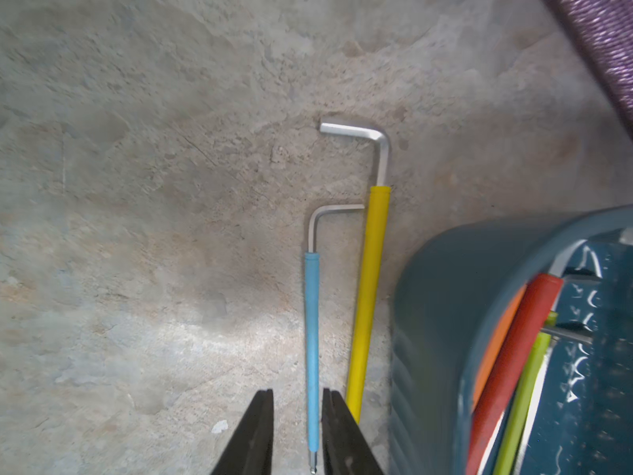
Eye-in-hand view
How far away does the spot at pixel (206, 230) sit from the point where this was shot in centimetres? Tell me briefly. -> About 11.8 centimeters.
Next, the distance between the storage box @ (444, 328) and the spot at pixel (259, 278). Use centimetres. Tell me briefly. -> 8.1 centimeters or so.
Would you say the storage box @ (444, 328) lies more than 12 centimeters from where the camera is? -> no
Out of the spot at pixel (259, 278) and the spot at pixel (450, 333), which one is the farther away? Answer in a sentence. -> The spot at pixel (259, 278) is further away.
